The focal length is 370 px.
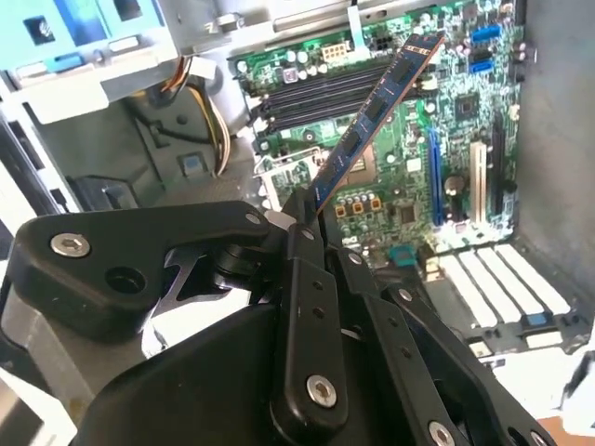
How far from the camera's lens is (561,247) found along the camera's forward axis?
1.068 ft

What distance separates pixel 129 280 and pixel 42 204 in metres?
0.177

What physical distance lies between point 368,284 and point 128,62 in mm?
158

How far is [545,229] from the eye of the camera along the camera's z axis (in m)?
0.346

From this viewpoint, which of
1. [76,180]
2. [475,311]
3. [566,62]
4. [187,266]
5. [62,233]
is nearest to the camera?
[62,233]

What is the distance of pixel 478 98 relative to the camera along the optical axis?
12.99 inches

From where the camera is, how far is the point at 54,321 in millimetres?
65

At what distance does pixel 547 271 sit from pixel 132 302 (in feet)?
1.291

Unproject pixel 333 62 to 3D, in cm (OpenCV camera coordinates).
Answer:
(3.1, -13.5, 31.0)

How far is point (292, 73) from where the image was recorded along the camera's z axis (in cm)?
31.2

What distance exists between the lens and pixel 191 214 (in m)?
0.098

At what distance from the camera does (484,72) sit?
320 mm

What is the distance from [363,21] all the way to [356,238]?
0.208m

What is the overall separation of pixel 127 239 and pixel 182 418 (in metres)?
0.040

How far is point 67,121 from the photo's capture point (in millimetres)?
227

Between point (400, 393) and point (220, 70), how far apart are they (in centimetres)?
32.0

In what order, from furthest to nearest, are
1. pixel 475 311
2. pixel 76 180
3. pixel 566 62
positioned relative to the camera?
pixel 475 311, pixel 566 62, pixel 76 180

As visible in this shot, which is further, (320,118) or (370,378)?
(320,118)

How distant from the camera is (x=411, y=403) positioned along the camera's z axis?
2.66 inches

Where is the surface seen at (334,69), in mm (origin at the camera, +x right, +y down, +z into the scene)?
(32, -131, 313)

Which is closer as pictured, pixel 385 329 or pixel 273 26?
pixel 385 329

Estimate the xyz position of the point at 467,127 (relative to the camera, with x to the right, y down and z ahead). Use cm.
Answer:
(16.0, -8.9, 34.3)

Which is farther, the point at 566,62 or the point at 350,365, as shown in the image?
the point at 566,62
